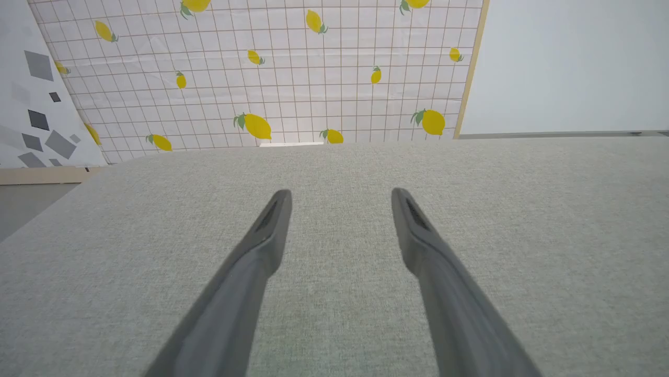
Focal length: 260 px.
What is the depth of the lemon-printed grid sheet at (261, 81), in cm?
81.6
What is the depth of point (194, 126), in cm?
86.3
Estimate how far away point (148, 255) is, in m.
0.200
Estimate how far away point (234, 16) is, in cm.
68.8
